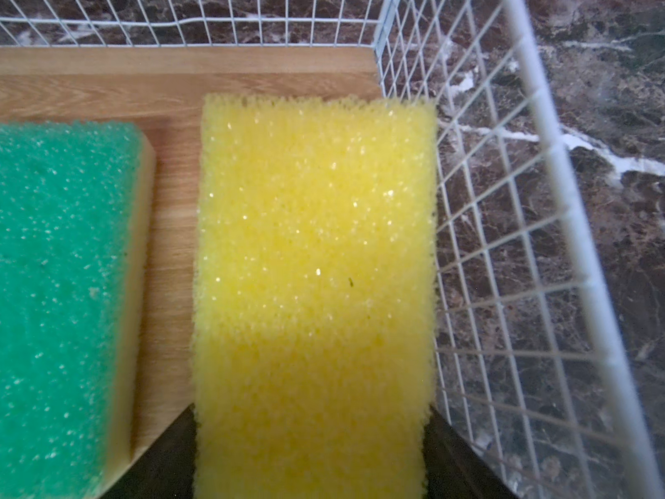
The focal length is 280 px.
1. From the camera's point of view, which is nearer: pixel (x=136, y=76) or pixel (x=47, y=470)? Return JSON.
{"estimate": "pixel (x=47, y=470)"}
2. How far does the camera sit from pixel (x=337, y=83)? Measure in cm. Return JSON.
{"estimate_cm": 14.7}
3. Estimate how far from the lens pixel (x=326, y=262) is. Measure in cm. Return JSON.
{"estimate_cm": 7.5}
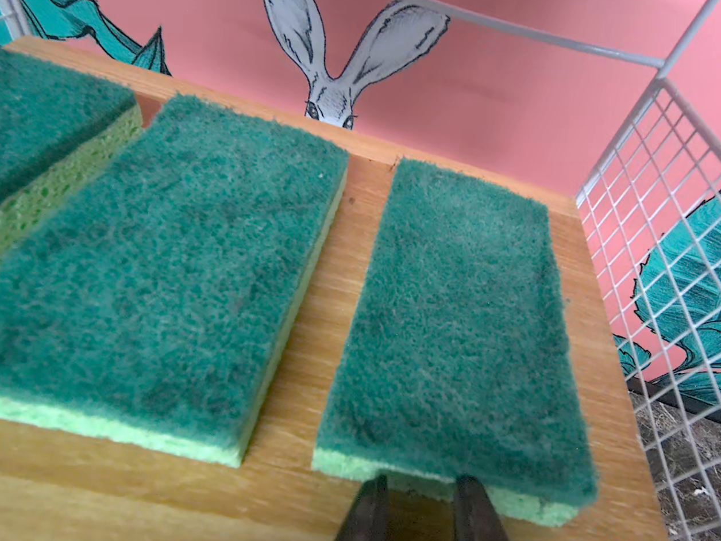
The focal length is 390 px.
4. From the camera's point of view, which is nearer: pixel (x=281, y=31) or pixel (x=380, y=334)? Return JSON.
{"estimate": "pixel (x=380, y=334)"}
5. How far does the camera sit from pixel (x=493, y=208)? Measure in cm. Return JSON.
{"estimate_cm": 14.8}
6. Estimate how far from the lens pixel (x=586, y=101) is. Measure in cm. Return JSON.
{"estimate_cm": 30.4}
